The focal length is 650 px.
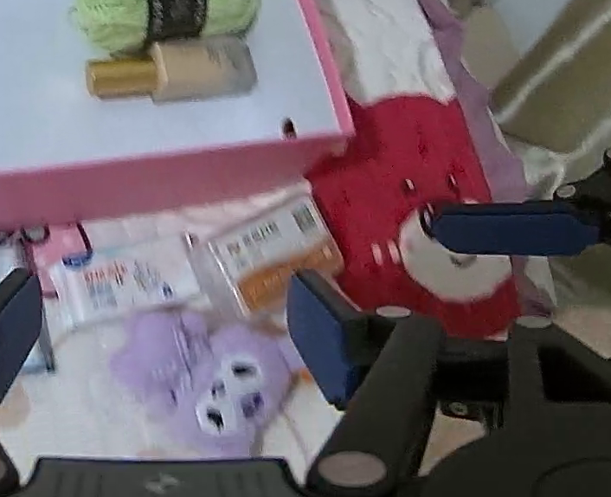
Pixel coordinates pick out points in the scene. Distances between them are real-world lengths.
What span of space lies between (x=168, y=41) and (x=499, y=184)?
304 millimetres

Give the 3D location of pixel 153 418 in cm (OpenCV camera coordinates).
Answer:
(-8.8, 10.5, 37.8)

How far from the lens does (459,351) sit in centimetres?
10.2

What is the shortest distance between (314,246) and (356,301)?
6.0 centimetres

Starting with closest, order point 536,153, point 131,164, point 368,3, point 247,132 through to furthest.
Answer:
1. point 131,164
2. point 247,132
3. point 368,3
4. point 536,153

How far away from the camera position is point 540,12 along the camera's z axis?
38.24 inches

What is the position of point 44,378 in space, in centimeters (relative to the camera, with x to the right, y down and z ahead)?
(-15.2, 8.2, 36.1)

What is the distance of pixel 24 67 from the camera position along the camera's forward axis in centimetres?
39.9

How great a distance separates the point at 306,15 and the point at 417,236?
19.0 centimetres

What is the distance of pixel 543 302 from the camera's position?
526 millimetres

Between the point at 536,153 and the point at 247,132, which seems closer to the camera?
the point at 247,132

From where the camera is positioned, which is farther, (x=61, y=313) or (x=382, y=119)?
(x=382, y=119)

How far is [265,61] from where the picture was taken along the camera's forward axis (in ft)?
1.462

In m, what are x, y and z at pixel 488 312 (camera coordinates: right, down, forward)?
(0.147, 0.053, 0.503)

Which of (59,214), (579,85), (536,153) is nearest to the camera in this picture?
(59,214)

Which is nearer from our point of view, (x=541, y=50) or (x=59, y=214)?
(x=59, y=214)

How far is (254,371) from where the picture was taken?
0.388 meters

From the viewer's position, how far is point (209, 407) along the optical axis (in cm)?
38.1

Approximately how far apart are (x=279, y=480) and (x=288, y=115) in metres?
0.378

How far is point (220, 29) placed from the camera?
431 mm

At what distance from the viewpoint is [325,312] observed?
0.420 feet

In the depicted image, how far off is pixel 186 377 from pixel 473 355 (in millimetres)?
301

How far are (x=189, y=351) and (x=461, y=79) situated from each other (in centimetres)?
34.9
